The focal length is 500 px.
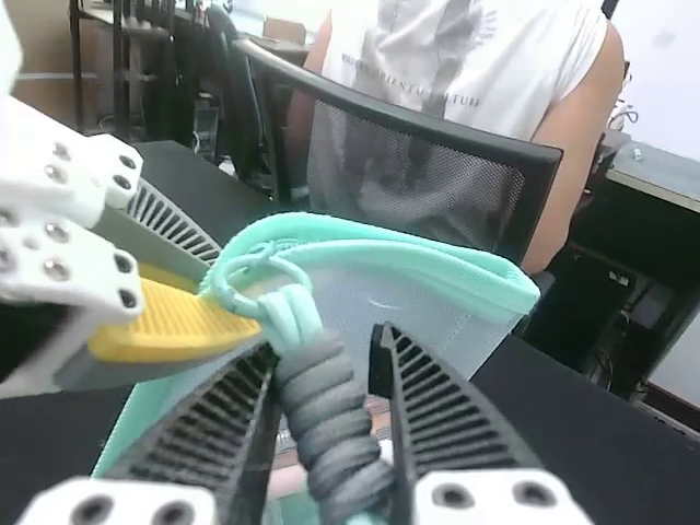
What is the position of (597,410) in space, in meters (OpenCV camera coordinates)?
(0.216, 0.133, 0.425)

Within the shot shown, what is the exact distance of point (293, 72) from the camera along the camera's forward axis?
62.5 cm

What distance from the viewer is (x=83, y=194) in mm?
125

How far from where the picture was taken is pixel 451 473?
0.263ft

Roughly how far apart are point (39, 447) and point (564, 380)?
16.25 inches

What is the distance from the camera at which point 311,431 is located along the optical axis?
0.106 m

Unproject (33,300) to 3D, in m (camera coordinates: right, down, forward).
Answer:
(-0.063, 0.009, 0.102)

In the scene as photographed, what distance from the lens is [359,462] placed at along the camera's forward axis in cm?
10.1

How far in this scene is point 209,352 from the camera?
14.5 cm

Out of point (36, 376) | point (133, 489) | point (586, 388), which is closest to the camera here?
point (133, 489)

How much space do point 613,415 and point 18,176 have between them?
461mm

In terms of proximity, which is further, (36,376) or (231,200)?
(231,200)

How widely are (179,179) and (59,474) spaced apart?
1.370 ft

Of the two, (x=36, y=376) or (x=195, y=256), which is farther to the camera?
(x=195, y=256)

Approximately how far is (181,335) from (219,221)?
1.487 feet

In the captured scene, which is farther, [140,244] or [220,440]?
[140,244]

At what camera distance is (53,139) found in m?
0.128

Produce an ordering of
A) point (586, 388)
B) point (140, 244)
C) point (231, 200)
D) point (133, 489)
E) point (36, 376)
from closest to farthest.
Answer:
1. point (133, 489)
2. point (36, 376)
3. point (140, 244)
4. point (586, 388)
5. point (231, 200)

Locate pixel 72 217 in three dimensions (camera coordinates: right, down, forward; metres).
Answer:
(-0.066, -0.009, 0.122)

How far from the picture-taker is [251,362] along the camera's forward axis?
0.368 feet

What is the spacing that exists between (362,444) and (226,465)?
31 mm

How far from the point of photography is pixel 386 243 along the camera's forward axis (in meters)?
0.193
